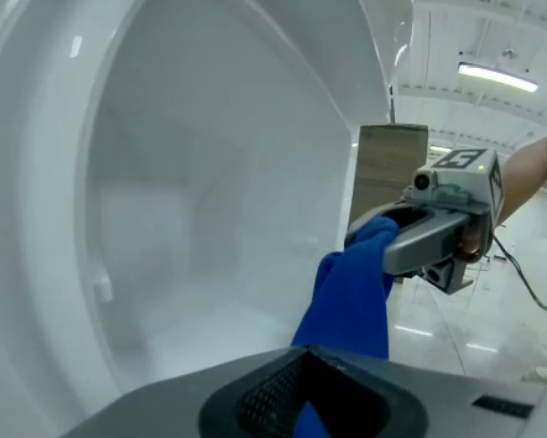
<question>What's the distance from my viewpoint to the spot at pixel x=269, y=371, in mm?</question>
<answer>Around 65 millimetres</answer>
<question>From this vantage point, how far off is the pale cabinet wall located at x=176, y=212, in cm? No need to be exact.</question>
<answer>Around 23 centimetres</answer>
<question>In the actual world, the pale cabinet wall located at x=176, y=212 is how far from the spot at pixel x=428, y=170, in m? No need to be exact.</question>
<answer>Around 0.30 metres</answer>
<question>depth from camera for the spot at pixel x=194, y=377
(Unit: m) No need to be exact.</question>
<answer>Around 0.06 metres</answer>
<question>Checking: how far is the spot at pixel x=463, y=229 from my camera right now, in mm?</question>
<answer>Around 111 millimetres</answer>
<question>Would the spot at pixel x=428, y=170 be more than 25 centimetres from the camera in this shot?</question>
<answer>No</answer>
